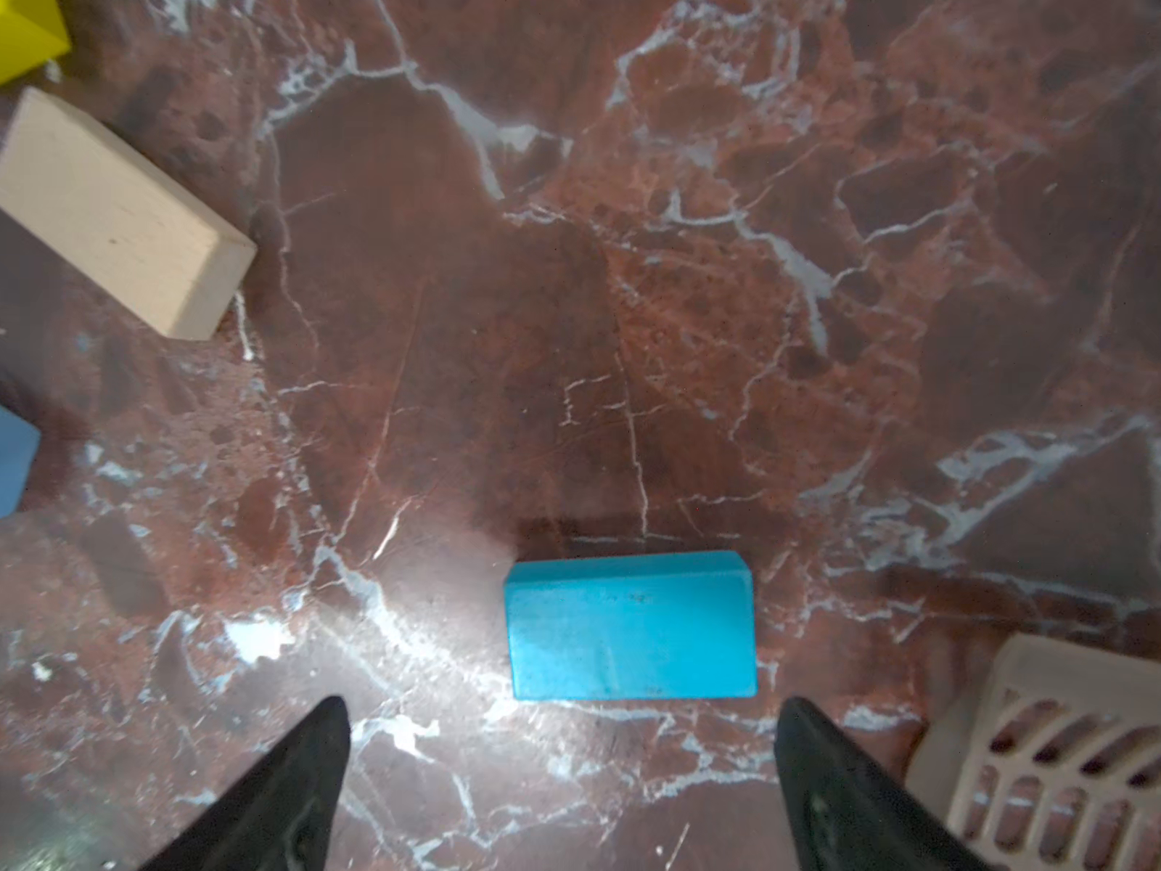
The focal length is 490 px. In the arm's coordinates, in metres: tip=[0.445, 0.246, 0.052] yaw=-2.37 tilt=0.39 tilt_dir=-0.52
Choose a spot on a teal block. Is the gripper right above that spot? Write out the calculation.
Teal block: pixel (629, 626)
Going straight down, the gripper lands at: (576, 643)
Offset right in the image ≈ 0.013 m
Offset up in the image ≈ 0.006 m
Image right, in the arm's axes = (cos(yaw), sin(yaw)) = (cos(-2.37), sin(-2.37)) = (-0.717, -0.697)
Image up, in the arm's axes = (-sin(yaw), cos(yaw)) = (0.697, -0.717)
Move = offset right × image right + offset up × image up = 0.013 × (-0.717, -0.697) + 0.006 × (0.697, -0.717) = (-0.005, -0.013) m
New position = tip + move = (0.445, 0.246) + (-0.005, -0.013) = (0.440, 0.233) m
Length of the move = √((-0.005)² + (-0.013)²) = 0.014 m
Lined up (within 0.02 m)? 0.014 < 0.02, so yes
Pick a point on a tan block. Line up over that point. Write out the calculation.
Tan block: pixel (112, 215)
Going straight down, the gripper lands at: (576, 643)
Offset right in the image ≈ -0.117 m
Offset up in the image ≈ 0.100 m
Image right, in the arm's axes = (cos(yaw), sin(yaw)) = (cos(-2.37), sin(-2.37)) = (-0.717, -0.697)
Image up, in the arm's axes = (-sin(yaw), cos(yaw)) = (0.697, -0.717)
Move = offset right × image right + offset up × image up = -0.117 × (-0.717, -0.697) + 0.100 × (0.697, -0.717) = (0.154, 0.010) m
New position = tip + move = (0.445, 0.246) + (0.154, 0.010) = (0.599, 0.256) m
Length of the move = √(0.154² + 0.010²) = 0.154 m
Lined up already (within 0.02 m)? 0.154 ≥ 0.02, so no
